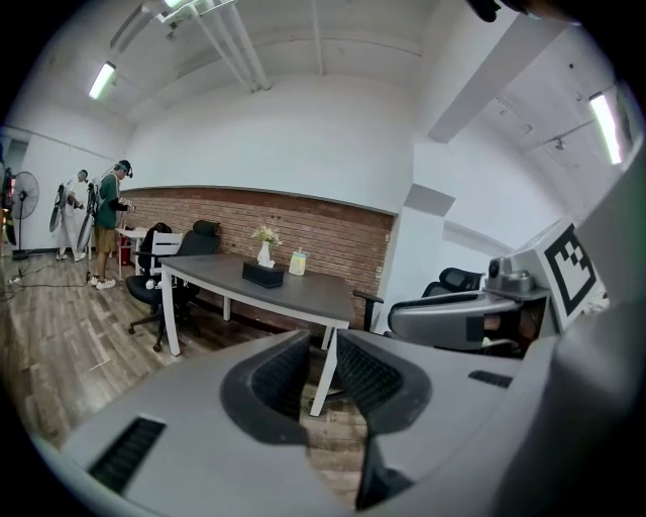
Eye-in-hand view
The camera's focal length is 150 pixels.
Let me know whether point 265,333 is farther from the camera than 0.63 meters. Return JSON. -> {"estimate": true}
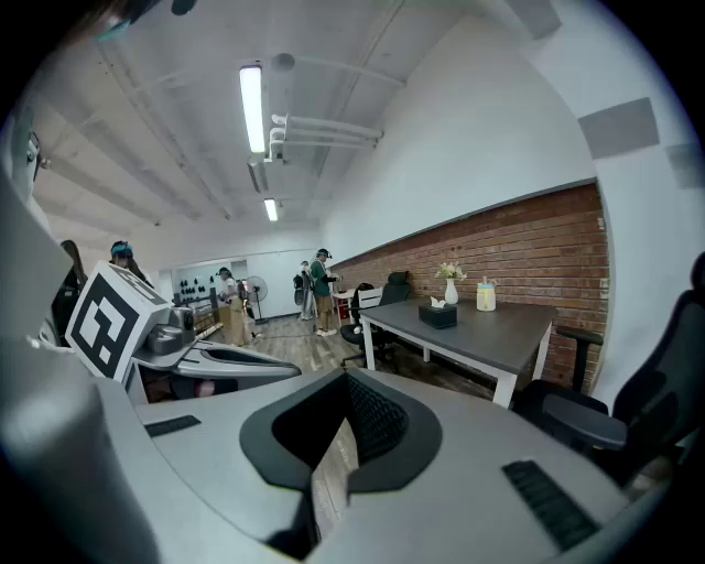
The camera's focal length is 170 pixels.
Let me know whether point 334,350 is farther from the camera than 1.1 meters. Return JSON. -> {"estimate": true}
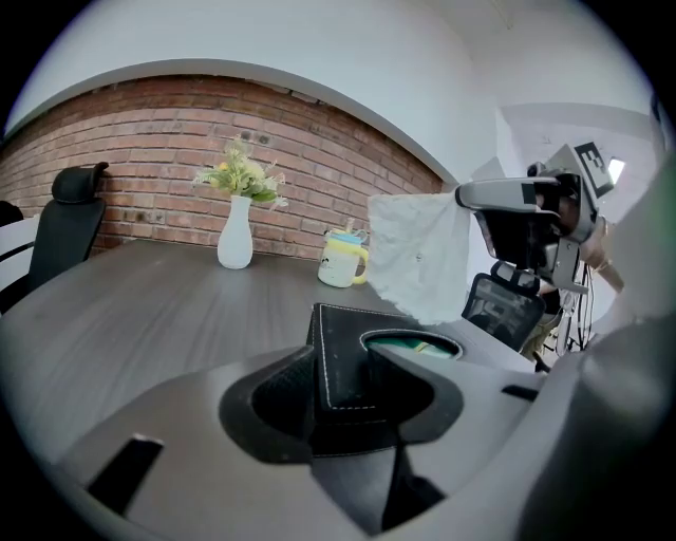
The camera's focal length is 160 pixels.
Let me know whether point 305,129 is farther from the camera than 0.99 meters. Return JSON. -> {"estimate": false}
